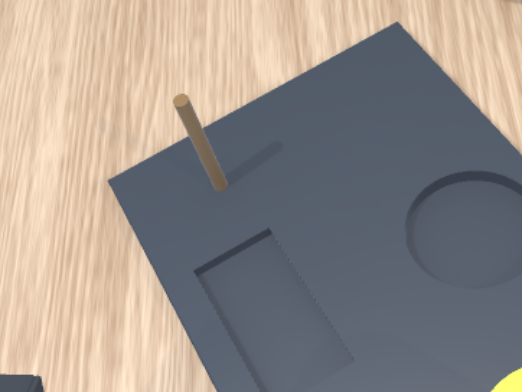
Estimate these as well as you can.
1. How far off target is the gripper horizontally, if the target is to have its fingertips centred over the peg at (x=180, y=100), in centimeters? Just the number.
11.2
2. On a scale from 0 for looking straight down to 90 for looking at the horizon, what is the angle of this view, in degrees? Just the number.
36
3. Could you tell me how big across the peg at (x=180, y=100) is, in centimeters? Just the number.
0.4
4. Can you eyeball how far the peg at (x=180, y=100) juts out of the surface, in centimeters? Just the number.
3.9
